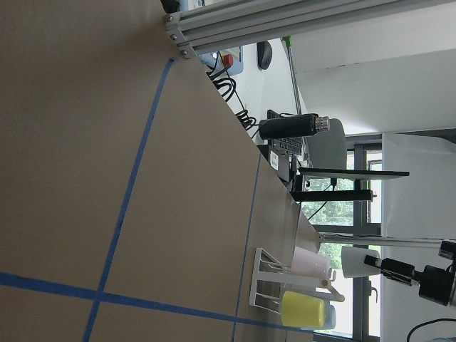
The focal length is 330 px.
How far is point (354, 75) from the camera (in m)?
2.301
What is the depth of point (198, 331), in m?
0.557
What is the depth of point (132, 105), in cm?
42.9
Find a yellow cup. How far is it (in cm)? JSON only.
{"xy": [303, 310], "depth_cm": 70.1}
